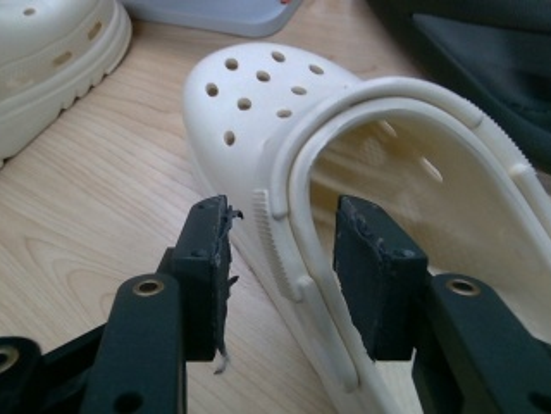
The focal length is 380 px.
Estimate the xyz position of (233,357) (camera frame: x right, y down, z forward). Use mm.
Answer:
(-20, 72, 178)

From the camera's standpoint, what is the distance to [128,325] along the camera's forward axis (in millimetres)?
59

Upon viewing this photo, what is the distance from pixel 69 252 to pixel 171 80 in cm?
15.4

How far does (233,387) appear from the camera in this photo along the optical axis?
171 mm

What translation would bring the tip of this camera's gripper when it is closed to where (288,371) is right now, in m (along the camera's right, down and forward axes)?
(0.004, 0.069, 0.059)

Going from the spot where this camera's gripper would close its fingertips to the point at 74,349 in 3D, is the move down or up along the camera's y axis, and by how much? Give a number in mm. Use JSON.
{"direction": "down", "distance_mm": 18}

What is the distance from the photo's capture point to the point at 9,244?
0.757ft

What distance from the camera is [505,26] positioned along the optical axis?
20.5 cm

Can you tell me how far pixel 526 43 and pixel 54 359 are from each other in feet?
0.941

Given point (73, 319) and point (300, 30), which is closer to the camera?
point (73, 319)

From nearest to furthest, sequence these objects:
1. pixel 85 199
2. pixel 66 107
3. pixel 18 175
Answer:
pixel 85 199 → pixel 18 175 → pixel 66 107

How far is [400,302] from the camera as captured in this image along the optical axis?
0.249 ft

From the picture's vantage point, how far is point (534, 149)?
196 mm

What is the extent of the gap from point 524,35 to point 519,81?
46mm

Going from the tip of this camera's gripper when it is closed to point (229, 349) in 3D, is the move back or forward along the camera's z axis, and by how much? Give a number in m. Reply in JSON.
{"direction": "forward", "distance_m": 0.068}

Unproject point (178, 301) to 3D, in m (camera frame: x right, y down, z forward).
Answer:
(-0.017, 0.017, 0.066)

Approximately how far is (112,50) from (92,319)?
221 mm

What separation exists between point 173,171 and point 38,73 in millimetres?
132

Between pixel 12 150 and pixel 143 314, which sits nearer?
pixel 143 314

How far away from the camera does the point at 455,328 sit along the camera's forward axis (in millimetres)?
62

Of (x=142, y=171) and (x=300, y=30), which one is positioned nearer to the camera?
(x=142, y=171)

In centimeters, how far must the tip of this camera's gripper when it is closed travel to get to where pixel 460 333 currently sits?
6.0

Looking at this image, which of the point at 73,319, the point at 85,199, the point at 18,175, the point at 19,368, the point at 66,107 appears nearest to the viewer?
the point at 19,368

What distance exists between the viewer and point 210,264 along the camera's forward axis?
72mm

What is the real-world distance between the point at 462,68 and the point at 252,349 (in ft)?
0.645

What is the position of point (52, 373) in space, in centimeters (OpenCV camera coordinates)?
(-3.7, 2.8, 6.0)

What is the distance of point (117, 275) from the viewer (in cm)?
20.9
